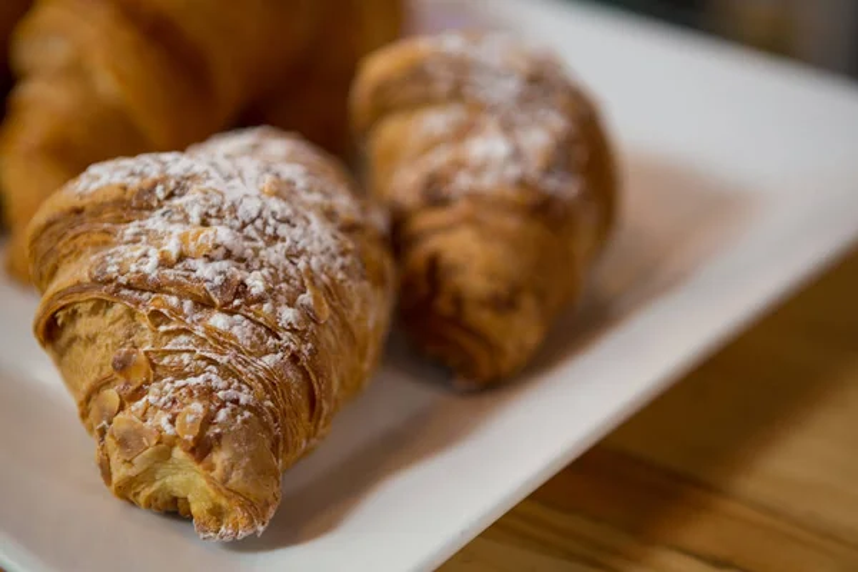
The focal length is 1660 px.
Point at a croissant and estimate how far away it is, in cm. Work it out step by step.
Position in the image: (212, 318)
Edge pixels: (183, 515), (240, 132)
Apparent size = sqrt((240 - 183)^2 + (515 - 132)^2) = 387 px
Real size: about 7.5 cm
Depth = focal length * real size / apparent size = 1660 * 7.5 / 387 = 32.2 cm
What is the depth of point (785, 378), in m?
0.398
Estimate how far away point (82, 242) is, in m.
0.327
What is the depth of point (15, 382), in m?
0.364
